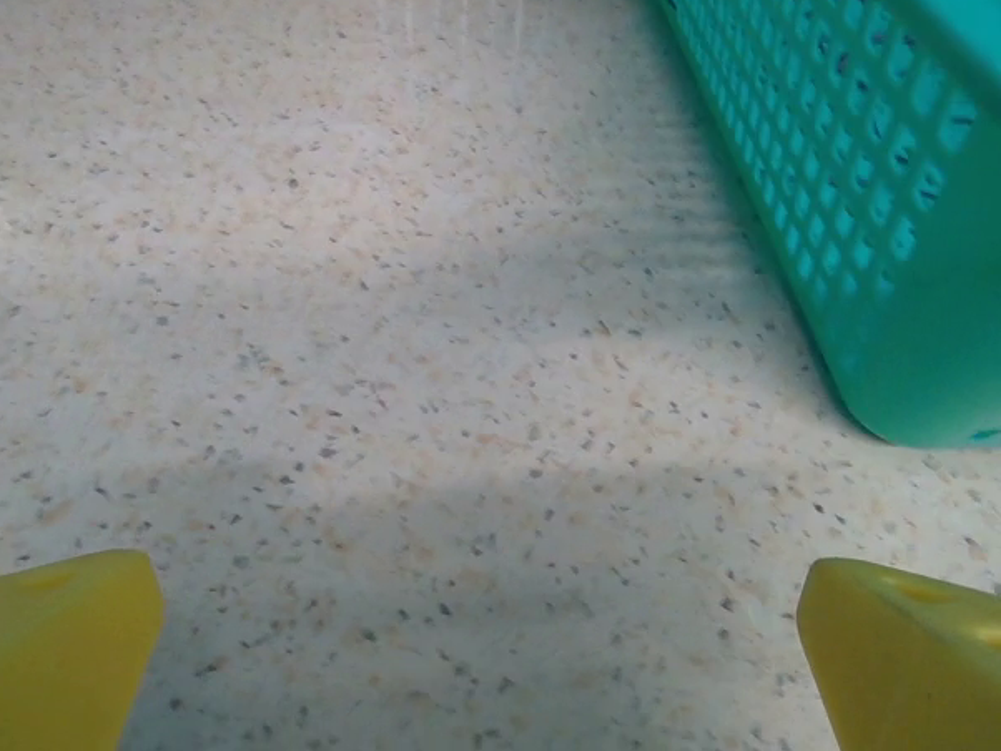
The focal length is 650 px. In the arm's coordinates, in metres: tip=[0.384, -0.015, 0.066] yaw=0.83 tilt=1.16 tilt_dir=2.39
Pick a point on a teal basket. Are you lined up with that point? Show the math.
Teal basket: pixel (847, 72)
Going straight down, the gripper lands at: (469, 677)
Error right in the picture ≈ 0.090 m
Error up in the picture ≈ 0.122 m
Picture right, in the arm's axes = (cos(yaw), sin(yaw)) = (cos(0.83), sin(0.83)) = (0.675, 0.738)
Picture up, in the arm's axes = (-sin(yaw), cos(yaw)) = (-0.738, 0.675)
Move = error right × picture right + error up × picture up = 0.090 × (0.675, 0.738) + 0.122 × (-0.738, 0.675) = (-0.029, 0.149) m
Target = tip + move = (0.384, -0.015) + (-0.029, 0.149) = (0.355, 0.134) m
Length of the move = √((-0.029)² + 0.149²) = 0.152 m
Lined up (within 0.02 m)? 0.152 ≥ 0.02, so no
